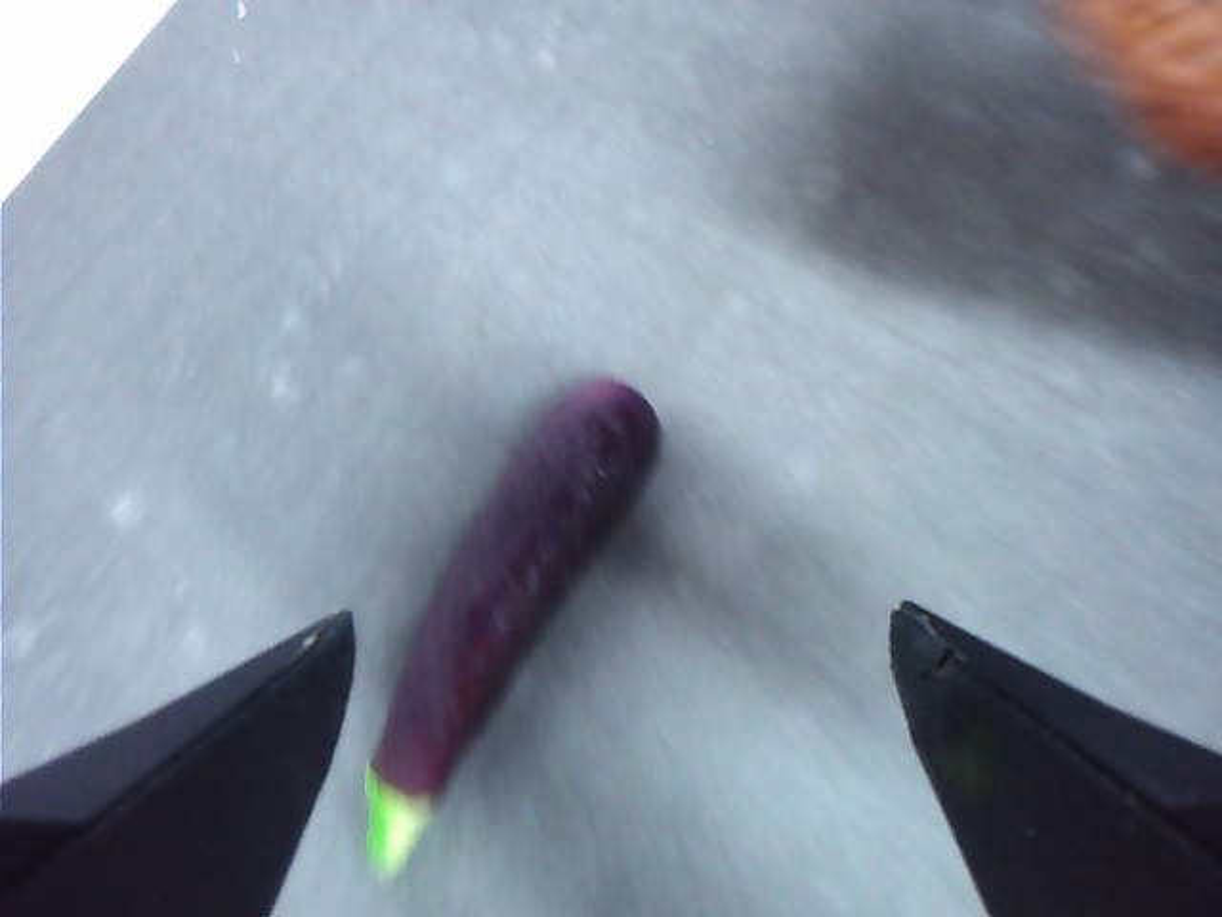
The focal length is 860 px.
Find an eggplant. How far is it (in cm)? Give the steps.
Pixel: (575, 476)
Edge pixels: (369, 800), (629, 389)
Apparent size = √((629 − 369)² + (800 − 389)²) = 486 px
Real size ≈ 15.8 cm
Depth = focal length × real size ÷ apparent size = 860 × 15.8 ÷ 486 = 28.0 cm
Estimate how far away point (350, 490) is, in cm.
34.2
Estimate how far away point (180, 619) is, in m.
0.343
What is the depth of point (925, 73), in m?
0.330
